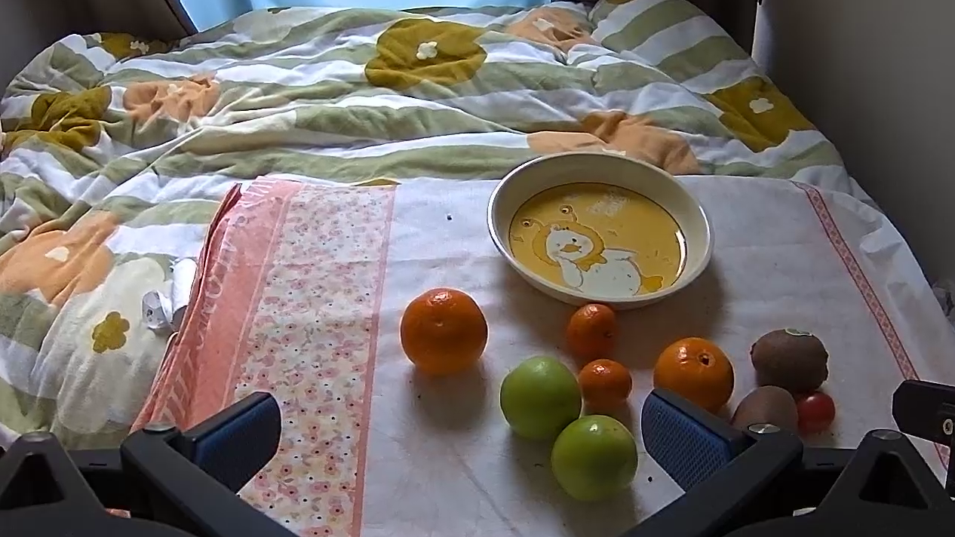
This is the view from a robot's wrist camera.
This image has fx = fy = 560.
the orange fruit @ column 441, row 332 width (cm): 6.1
line length the kiwi @ column 790, row 359 to the orange fruit @ column 441, row 332 (cm): 25.8
